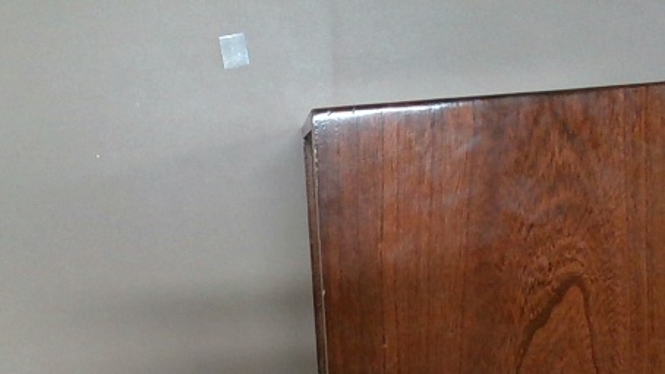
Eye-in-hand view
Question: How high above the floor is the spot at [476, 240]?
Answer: It's 20.8 cm up.

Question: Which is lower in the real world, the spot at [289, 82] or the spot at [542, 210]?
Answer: It's the spot at [289, 82].

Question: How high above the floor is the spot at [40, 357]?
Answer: It's 0.0 cm up.

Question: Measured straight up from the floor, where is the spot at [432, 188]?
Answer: It's 20.9 cm up.

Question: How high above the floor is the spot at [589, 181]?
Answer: Its height is 20.8 cm.

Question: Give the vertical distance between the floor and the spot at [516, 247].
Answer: It's 20.8 cm up.

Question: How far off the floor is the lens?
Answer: The camera is at 55.9 cm.

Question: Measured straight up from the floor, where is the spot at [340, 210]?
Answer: It's 20.9 cm up.

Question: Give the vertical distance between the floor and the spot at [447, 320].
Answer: Its height is 20.8 cm.

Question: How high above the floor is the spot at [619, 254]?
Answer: Its height is 20.8 cm.

